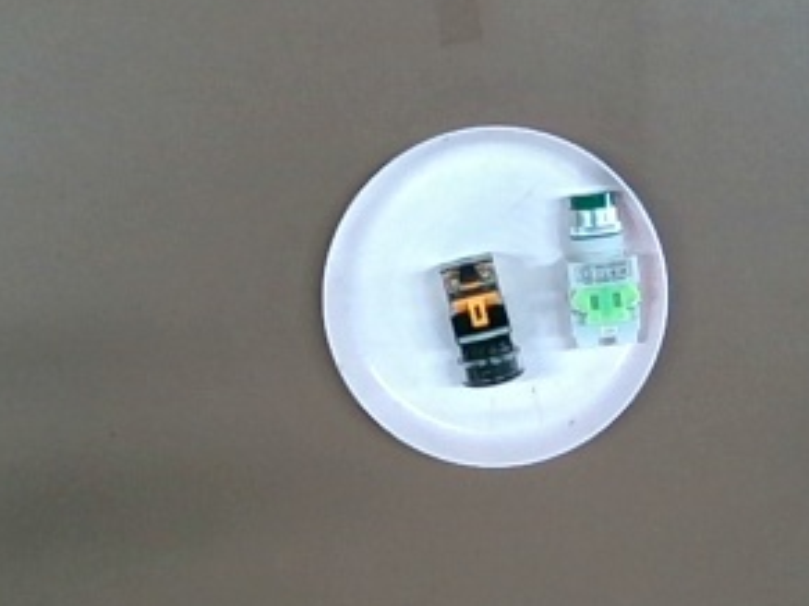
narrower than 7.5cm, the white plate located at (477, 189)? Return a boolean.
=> false
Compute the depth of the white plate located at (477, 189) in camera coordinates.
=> 58.2cm
